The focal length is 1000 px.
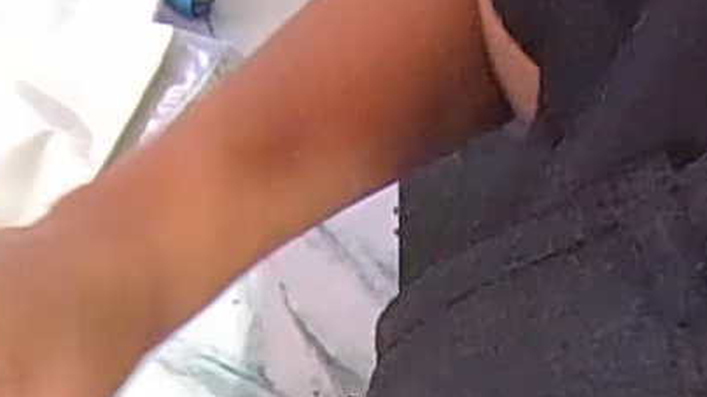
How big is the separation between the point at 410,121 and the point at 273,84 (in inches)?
2.02

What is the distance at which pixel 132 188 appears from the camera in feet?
0.980

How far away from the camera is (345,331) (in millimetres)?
614

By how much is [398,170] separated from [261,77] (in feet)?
0.199

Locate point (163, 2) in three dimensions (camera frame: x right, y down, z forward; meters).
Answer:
(-0.137, -0.141, 0.718)

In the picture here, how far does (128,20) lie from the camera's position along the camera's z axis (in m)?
0.699

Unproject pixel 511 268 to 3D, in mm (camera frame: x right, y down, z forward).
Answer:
(36, 17, 241)

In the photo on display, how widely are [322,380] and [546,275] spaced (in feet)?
1.259

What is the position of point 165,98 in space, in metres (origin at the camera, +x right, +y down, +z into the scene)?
(-0.127, -0.067, 0.669)

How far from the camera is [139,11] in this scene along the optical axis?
0.706 m

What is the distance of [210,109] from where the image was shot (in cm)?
32.9

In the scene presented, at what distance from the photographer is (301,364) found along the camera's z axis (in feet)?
1.971

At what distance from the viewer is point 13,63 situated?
2.162 feet

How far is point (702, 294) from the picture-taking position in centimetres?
20.0

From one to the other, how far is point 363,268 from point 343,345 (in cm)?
5.2

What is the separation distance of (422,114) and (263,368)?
280 millimetres

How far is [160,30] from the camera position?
692mm
